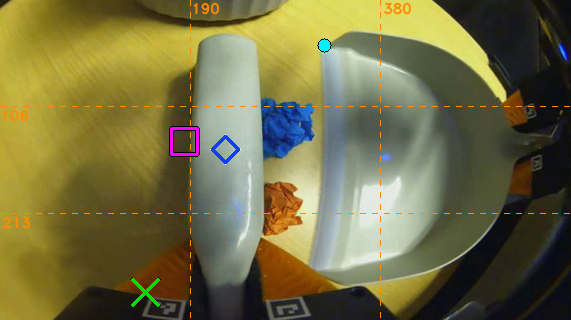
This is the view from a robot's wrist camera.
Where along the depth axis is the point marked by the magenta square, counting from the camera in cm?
14.1 centimetres
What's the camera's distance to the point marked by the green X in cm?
7.6 centimetres
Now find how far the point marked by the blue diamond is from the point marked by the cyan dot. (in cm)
14.5 centimetres
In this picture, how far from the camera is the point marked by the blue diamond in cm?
10.2 centimetres
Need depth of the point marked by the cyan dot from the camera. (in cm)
18.1 centimetres
